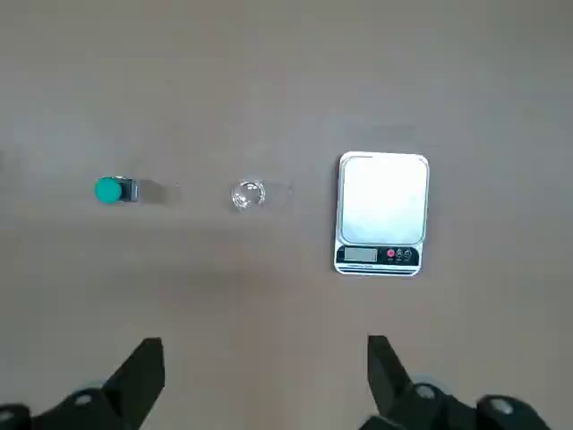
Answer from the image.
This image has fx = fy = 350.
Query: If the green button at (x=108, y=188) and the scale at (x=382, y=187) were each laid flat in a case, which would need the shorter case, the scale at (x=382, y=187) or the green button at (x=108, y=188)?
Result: the green button
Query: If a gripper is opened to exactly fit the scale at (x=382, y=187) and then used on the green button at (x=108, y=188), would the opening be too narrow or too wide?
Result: too wide
